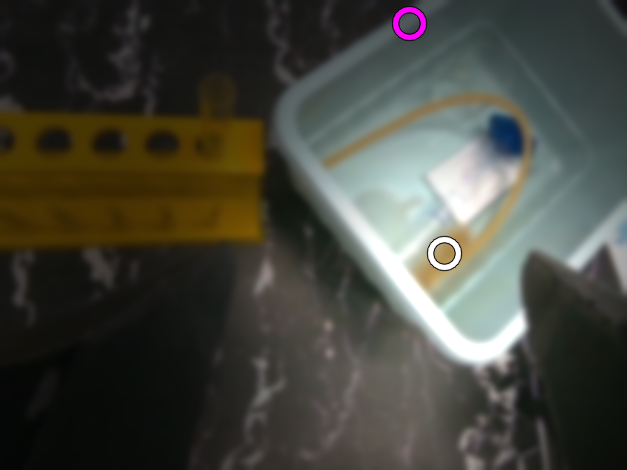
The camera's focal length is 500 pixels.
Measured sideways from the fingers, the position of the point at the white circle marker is 5.8 cm to the right.
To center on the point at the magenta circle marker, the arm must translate right.
